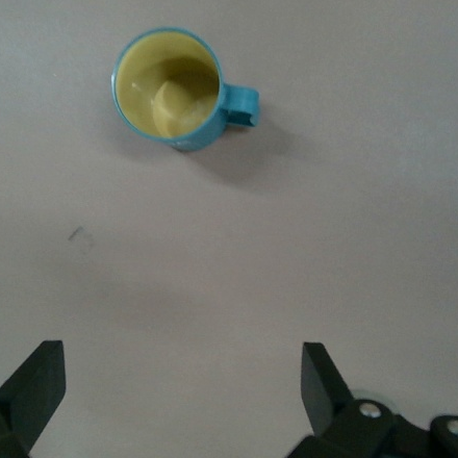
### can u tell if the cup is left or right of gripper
Left

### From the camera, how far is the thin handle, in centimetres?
29.9 centimetres

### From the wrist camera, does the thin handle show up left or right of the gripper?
Right

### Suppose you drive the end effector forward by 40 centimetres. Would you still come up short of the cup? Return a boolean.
False

